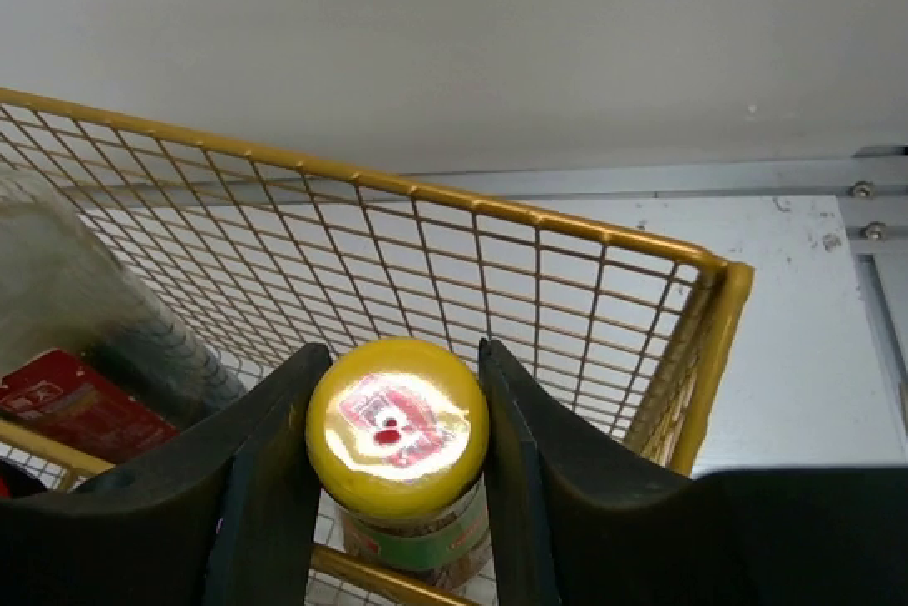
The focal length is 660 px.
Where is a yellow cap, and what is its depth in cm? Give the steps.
Location: (398, 415)
Opposite edges: (397, 338), (397, 520)
Size in the image = 520 - 338 = 182 px
Physical size ≈ 3.3 cm
Depth = focal length × physical size / size in the image = 660 × 3.3 / 182 = 12.0 cm
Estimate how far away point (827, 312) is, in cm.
35.5
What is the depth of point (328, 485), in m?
0.113
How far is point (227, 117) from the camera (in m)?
0.418
